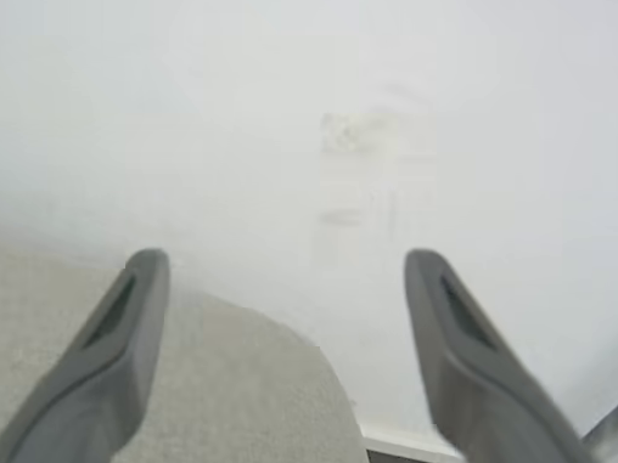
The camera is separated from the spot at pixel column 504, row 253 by 0.715 m.
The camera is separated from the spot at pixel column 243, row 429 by 0.368 m.
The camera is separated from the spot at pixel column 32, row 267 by 0.399 m.
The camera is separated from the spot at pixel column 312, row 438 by 0.400 m.
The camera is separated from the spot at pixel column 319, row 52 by 0.537 m.
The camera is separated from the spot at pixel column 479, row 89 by 0.589 m.
